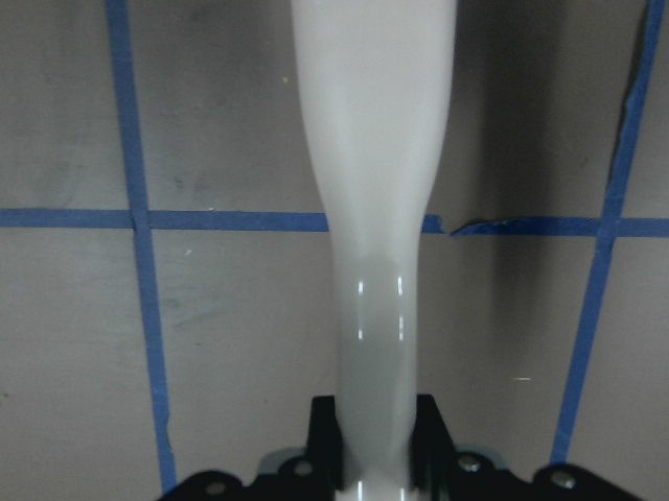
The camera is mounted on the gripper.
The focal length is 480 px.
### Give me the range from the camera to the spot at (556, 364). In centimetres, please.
Maybe 27.1 centimetres.

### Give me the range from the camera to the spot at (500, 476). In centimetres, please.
Maybe 11.1 centimetres.

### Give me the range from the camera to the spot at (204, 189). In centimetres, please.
Maybe 24.2 centimetres.

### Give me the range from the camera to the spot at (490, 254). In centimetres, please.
Maybe 25.0 centimetres.

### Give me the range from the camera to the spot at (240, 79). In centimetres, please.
Maybe 22.5 centimetres.

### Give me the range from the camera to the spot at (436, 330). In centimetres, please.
Maybe 26.5 centimetres.

